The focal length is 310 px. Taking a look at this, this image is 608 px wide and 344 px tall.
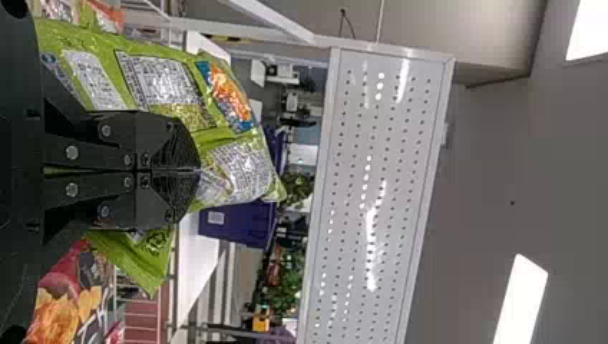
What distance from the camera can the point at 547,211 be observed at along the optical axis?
176.1cm

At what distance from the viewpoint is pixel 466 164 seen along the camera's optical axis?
2661 mm

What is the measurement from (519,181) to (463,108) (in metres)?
1.052

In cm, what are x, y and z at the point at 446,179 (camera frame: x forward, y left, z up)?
(297.8, -137.0, -8.8)

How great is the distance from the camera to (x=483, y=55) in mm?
2012

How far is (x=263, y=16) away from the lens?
366 millimetres

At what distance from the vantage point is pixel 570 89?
172.1 centimetres

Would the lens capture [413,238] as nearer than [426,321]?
Yes

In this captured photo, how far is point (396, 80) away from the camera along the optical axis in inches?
18.77

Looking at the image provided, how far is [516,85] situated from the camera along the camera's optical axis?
215.3 centimetres

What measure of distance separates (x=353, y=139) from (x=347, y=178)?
0.063 m

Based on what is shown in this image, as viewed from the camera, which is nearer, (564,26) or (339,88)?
(339,88)

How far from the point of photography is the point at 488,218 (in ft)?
7.481

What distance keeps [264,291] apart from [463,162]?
692.4 cm

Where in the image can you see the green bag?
(161, 79)

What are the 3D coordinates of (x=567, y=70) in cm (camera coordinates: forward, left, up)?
(175.0, -149.7, 56.9)

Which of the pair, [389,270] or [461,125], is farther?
[461,125]

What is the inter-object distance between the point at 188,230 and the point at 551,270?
189.4 centimetres
